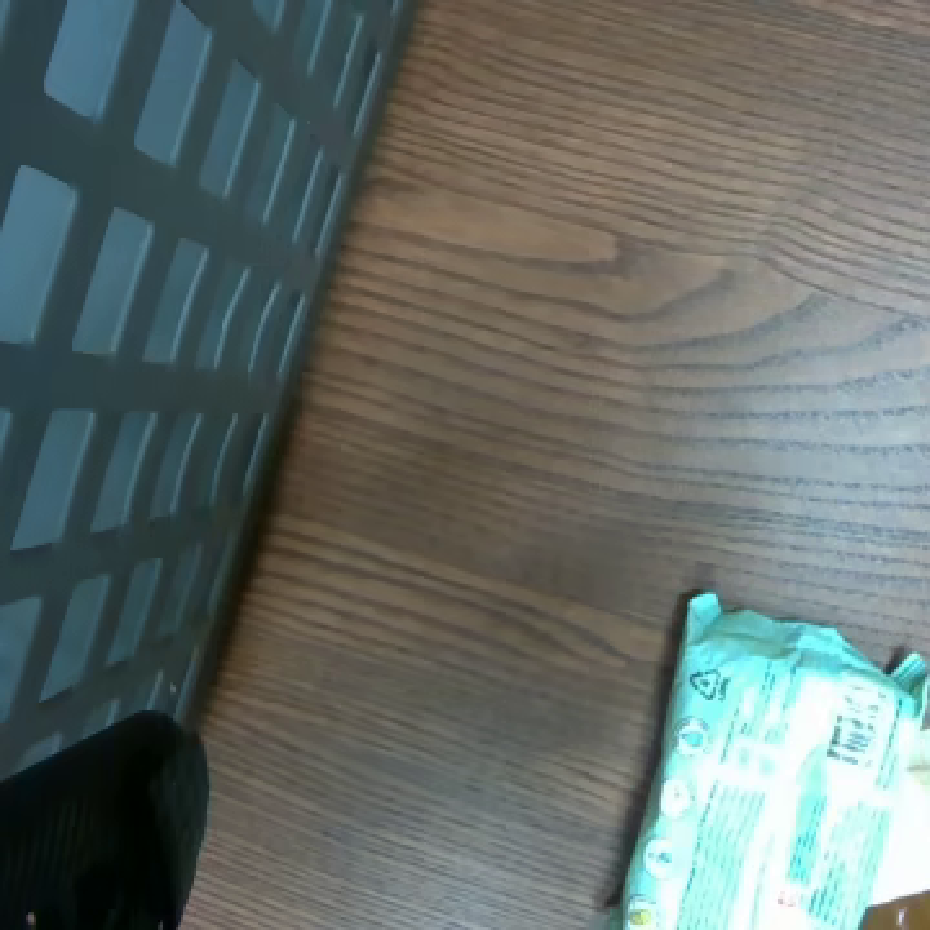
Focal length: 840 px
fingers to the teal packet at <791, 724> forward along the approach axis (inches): 4.9
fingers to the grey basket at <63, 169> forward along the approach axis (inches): 2.6
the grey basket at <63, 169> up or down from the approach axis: up
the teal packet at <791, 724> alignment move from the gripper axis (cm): right: 6.2, down: 11.2
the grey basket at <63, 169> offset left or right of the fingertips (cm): left: 8.2
